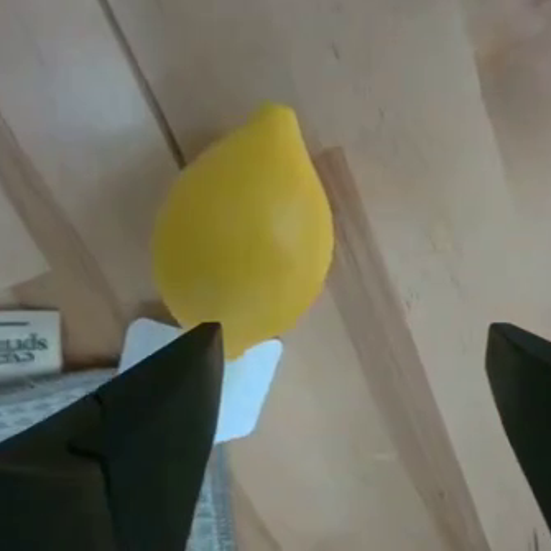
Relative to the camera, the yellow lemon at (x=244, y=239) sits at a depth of 4.9 in.
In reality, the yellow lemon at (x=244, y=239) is 2.0 in wide.
